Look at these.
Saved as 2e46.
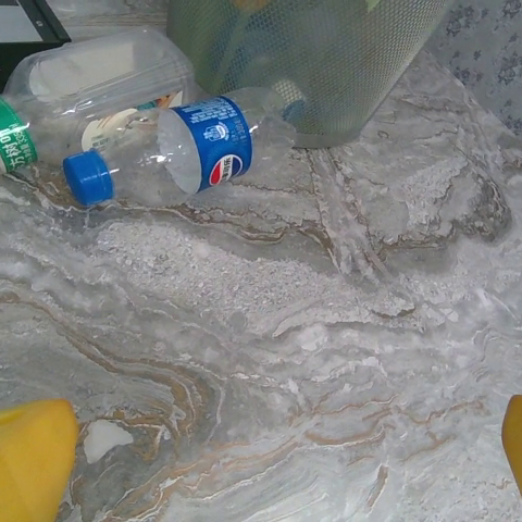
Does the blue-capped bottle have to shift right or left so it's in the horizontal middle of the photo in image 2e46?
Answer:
right
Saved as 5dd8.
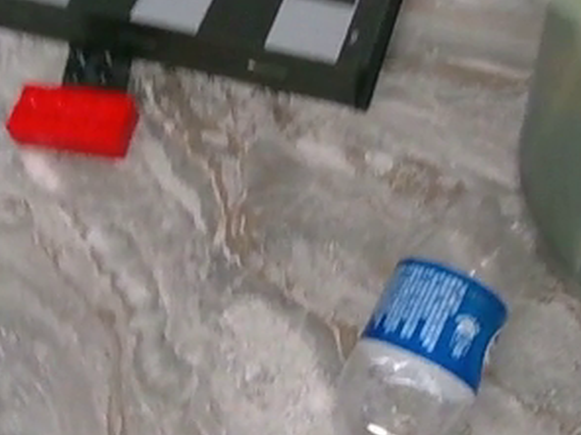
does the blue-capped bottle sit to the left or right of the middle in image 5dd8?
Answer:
right
